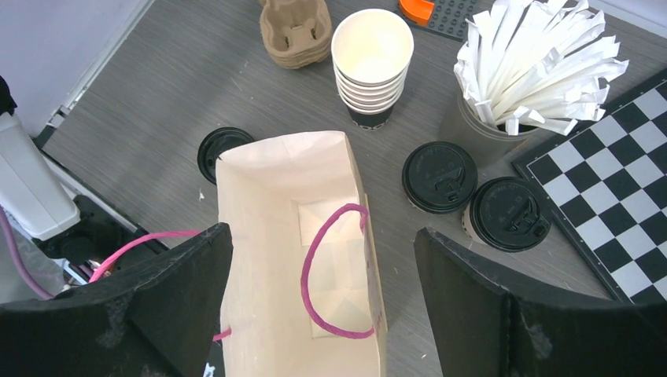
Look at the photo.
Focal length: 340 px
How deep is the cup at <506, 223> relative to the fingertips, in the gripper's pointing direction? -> 140 millimeters
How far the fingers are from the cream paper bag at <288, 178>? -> 231 millimeters
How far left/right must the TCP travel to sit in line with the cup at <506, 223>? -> right: 207 millimeters
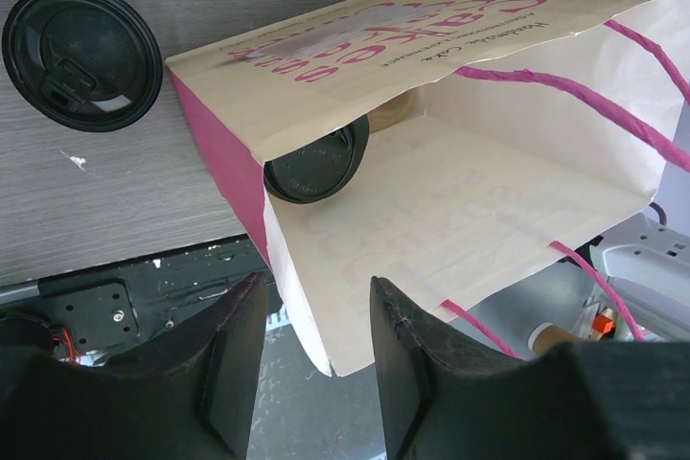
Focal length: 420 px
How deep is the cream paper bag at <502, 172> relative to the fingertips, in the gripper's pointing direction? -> 137 millimeters
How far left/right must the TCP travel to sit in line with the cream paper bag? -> right: 129 millimeters
